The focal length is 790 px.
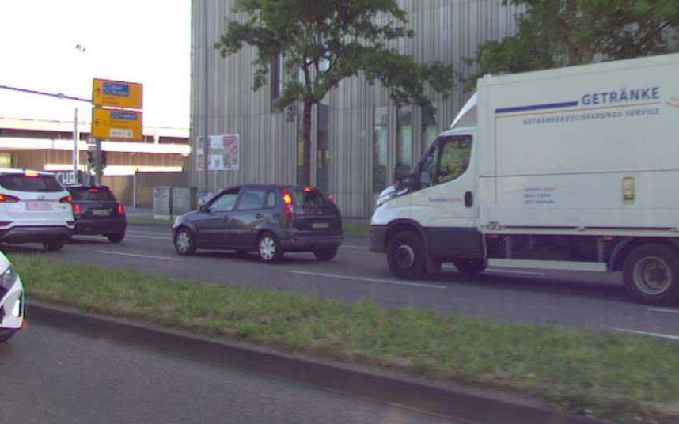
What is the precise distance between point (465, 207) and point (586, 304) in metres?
2.25

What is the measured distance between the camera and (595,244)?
10.3 metres

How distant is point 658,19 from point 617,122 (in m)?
12.5

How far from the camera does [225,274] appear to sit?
43.0ft

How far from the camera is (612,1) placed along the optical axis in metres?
18.5

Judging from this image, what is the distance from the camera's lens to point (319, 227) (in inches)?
567

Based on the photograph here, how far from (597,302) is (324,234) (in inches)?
236

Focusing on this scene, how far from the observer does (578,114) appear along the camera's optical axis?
9.81m

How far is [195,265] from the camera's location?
14.6m

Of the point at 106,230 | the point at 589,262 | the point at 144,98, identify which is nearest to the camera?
the point at 589,262

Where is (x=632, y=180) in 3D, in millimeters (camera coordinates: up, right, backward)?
(370, 3527, -9391)

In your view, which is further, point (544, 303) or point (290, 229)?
point (290, 229)

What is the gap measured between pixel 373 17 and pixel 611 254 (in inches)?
747

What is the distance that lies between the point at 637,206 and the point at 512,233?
1.73 metres

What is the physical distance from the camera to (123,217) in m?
19.9

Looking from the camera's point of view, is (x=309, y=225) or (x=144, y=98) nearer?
(x=309, y=225)

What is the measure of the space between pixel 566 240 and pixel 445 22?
22.3 m

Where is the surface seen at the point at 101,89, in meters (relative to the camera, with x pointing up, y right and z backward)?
(5.29, -10.53, -35.04)

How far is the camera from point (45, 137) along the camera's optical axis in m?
73.3

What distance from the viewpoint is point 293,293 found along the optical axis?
33.8 ft

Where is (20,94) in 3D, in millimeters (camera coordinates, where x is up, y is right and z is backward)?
(4703, -13112, -32582)

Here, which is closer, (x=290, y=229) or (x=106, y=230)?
(x=290, y=229)

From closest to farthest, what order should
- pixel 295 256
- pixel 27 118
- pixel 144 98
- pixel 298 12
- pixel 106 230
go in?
pixel 295 256, pixel 106 230, pixel 298 12, pixel 144 98, pixel 27 118
